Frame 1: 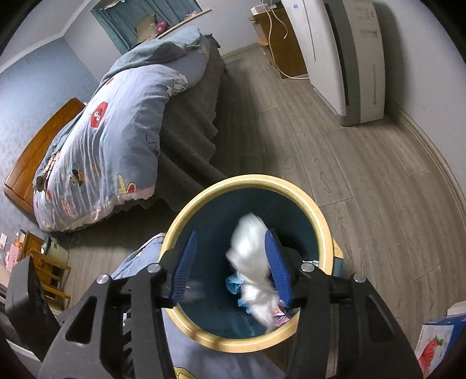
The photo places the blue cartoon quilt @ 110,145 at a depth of 28 centimetres.
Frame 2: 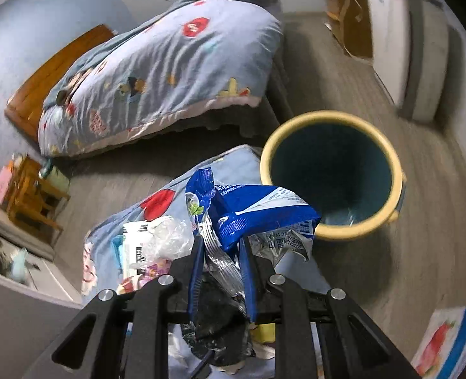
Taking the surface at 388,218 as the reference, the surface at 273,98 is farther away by 28 centimetres.
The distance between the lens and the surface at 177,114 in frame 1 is 45 centimetres.
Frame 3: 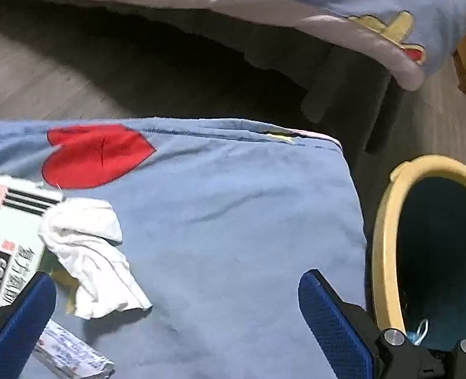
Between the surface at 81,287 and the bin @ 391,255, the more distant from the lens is the bin @ 391,255.
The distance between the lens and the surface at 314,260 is 21 centimetres.
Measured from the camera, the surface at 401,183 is 23 centimetres away.
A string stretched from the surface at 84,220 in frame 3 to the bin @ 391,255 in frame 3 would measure 21 centimetres.
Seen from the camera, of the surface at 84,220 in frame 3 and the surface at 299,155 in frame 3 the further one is the surface at 299,155 in frame 3.
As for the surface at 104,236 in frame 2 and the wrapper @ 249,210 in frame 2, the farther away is the surface at 104,236 in frame 2.
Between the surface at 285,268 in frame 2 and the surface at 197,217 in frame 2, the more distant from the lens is the surface at 285,268 in frame 2.
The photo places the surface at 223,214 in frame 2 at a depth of 13 centimetres.
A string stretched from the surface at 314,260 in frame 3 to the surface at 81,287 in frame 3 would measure 16 centimetres.
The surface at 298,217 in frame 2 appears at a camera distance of 15 centimetres.
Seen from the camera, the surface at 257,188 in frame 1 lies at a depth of 28 centimetres.
